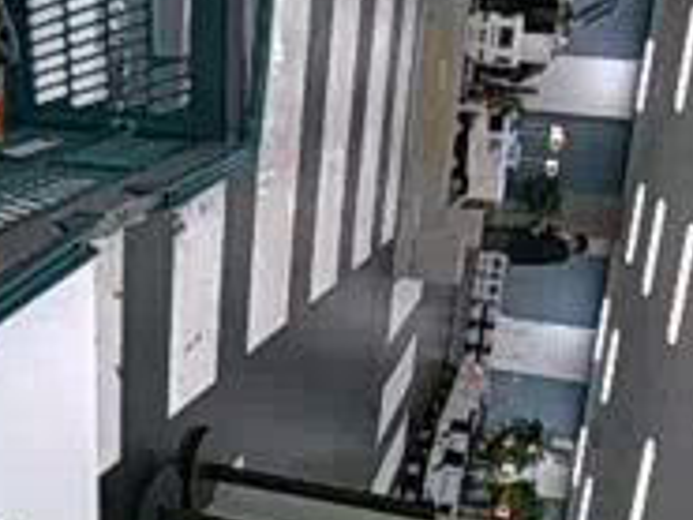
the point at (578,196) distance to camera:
12.93m
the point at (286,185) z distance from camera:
3.53m
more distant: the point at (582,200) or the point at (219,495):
the point at (582,200)
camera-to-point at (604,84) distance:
12.65m
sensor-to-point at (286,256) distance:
3.67m
